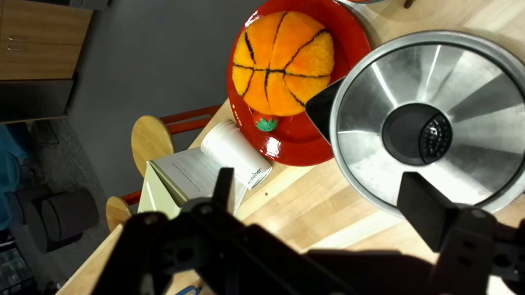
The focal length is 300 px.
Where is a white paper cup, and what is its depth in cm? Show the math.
Position in the image: (236, 153)
Edges: (211, 130), (258, 182)
Apparent size = √((258 − 211)² + (182 − 130)²) = 70 px
Actual size ≈ 12.0 cm
Depth = focal length × actual size / apparent size = 300 × 12.0 / 70 = 51.4 cm
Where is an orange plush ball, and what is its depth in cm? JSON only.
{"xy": [283, 61], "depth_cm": 37.3}
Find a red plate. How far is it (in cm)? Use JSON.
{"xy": [304, 153], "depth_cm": 48.1}
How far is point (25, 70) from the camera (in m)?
3.021
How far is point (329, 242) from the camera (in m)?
0.507
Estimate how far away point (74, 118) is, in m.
3.659
